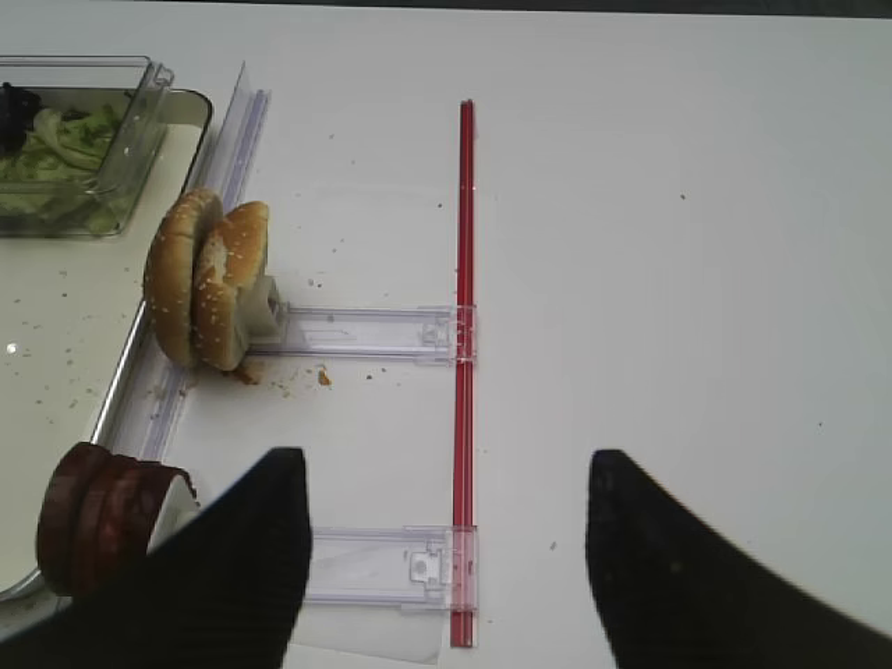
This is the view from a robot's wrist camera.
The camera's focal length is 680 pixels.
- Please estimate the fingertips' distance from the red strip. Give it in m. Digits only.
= 0.242
